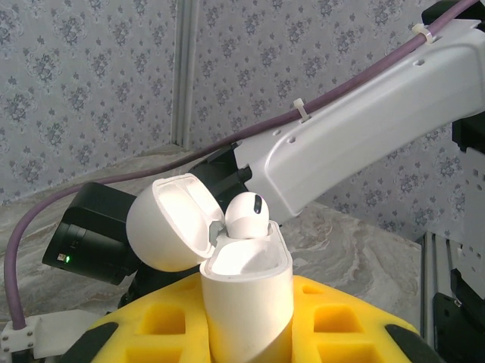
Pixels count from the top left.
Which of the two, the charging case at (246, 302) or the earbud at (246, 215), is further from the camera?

earbud

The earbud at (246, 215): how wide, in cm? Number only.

1.4

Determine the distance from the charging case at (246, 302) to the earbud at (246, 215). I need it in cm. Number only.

3.4

